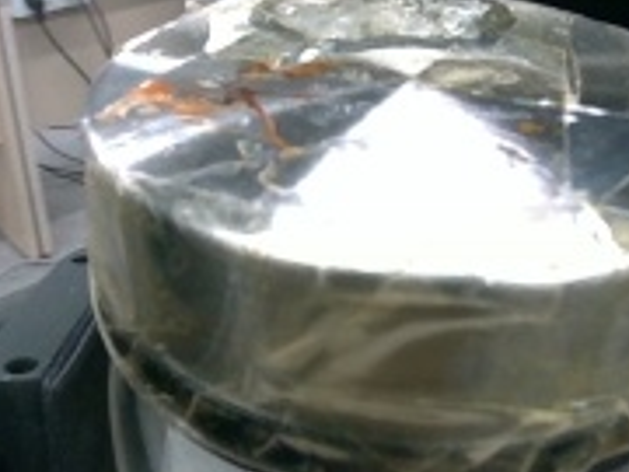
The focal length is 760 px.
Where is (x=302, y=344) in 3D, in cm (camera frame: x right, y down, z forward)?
(-0.1, 0.7, 5.2)

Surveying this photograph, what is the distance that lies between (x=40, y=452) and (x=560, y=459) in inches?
1.87

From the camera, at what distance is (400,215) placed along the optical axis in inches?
2.10

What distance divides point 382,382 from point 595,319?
1.5 centimetres

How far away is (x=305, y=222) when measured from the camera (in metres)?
0.05

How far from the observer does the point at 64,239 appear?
1960 millimetres

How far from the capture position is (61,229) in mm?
1987

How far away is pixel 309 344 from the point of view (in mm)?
52

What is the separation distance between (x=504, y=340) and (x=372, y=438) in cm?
1.2

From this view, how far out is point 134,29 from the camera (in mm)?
1747

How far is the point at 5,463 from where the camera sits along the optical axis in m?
0.07

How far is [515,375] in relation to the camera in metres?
0.05

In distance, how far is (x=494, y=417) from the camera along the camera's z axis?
0.174 feet

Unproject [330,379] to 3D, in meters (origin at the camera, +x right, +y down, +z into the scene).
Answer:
(0.001, 0.010, 0.053)

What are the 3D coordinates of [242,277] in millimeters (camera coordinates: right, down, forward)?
(-5, 3, 52)
